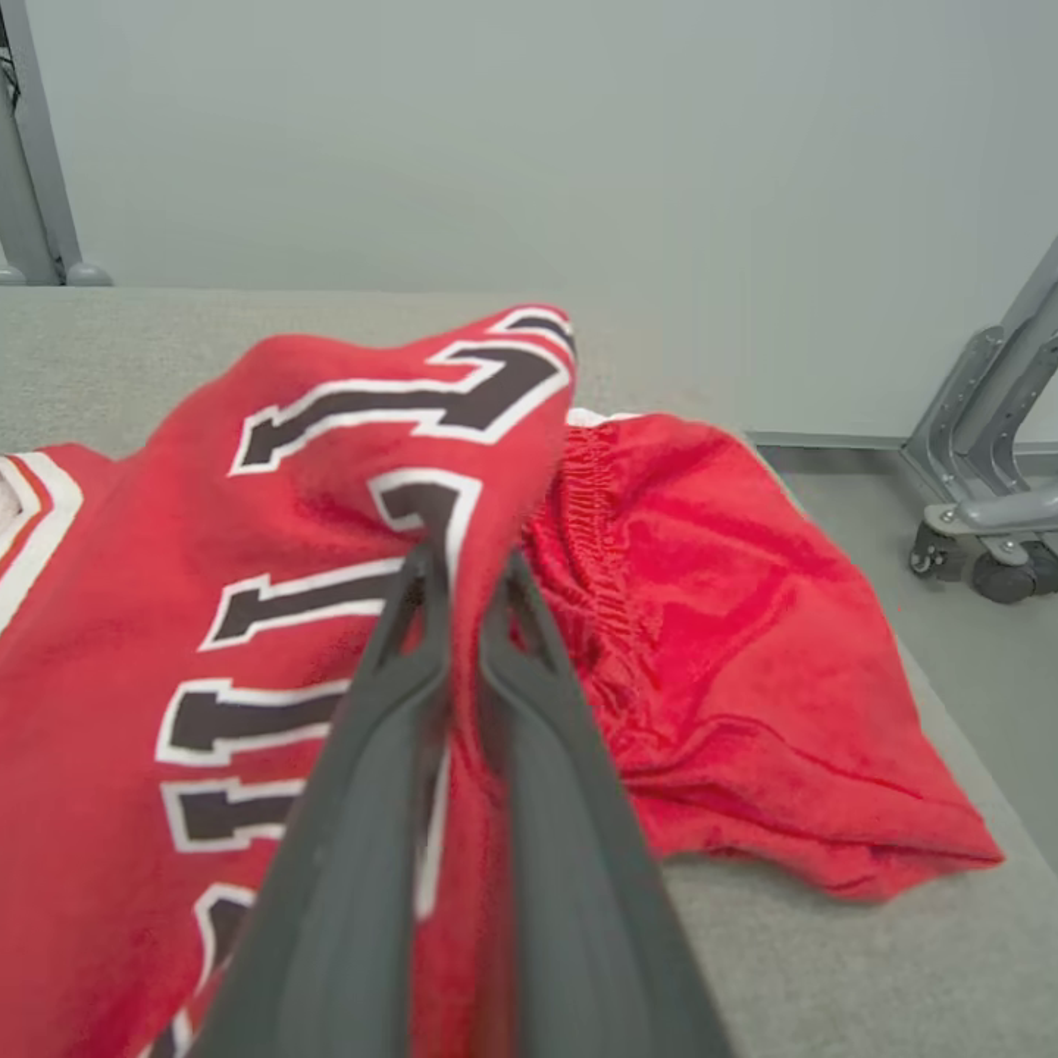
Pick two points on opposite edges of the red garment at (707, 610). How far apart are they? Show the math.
Actual span: about 15.4 cm
Endpoints: (614, 421), (850, 898)
Span in pixels = sqrt((850 - 614)^2 + (898 - 421)^2) = 532 px
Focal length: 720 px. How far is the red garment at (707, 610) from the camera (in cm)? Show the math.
Distance = focal length * actual span / span in pixels = 720 * 15.4 / 532 = 20.8 cm
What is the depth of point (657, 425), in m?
0.259
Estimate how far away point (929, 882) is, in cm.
19.2
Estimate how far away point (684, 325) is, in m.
0.732
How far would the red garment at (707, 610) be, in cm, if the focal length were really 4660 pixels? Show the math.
Distance = focal length * actual span / span in pixels = 4660 * 15.4 / 532 = 134.9 cm
